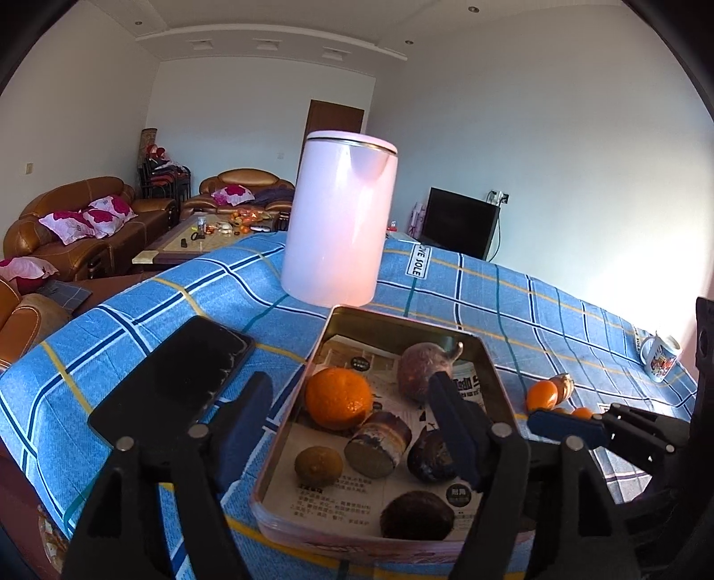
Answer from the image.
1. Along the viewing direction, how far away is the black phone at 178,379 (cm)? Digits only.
17.4
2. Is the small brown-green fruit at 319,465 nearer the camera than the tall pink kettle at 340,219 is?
yes
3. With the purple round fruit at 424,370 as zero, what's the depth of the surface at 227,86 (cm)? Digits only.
254.2
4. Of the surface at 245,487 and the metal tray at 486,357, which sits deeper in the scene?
metal tray at 486,357
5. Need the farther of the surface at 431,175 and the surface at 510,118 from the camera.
surface at 431,175
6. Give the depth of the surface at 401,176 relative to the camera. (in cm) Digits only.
284.5
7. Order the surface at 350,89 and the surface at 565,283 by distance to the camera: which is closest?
surface at 565,283
